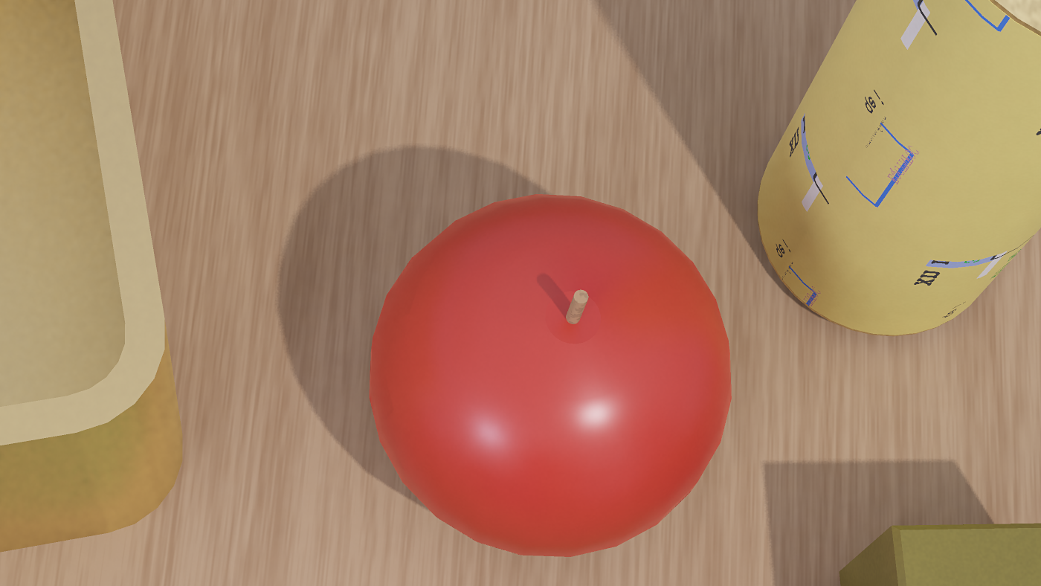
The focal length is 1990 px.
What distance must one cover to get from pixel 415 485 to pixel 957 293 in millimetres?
117

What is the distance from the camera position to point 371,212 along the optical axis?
0.419 m

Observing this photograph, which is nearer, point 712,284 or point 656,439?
point 656,439

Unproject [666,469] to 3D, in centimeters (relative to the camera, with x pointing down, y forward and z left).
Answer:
(3.2, 35.5, -2.6)

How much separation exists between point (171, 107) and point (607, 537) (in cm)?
13.7

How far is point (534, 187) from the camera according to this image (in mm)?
425

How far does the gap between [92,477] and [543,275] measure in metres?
0.088

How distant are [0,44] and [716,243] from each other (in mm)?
158

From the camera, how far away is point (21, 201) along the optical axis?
0.408 m

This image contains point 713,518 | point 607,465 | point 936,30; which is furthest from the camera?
point 713,518

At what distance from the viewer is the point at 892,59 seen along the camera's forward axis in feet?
1.102

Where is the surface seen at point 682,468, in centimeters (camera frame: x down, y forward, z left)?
(3.2, 35.8, -2.9)

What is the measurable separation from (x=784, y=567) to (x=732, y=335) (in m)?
0.050

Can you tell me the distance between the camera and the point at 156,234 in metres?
0.412

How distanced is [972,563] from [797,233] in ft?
0.253

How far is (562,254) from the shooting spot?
0.353 metres

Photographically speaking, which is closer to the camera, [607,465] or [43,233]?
[607,465]

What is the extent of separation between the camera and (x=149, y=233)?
0.341 m

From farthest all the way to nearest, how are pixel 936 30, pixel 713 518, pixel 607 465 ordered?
pixel 713 518 → pixel 607 465 → pixel 936 30

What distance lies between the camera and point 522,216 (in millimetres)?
361

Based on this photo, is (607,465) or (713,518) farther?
(713,518)

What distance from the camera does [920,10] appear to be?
0.321 m

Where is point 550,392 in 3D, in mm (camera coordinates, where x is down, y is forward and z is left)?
(17, 344, -5)
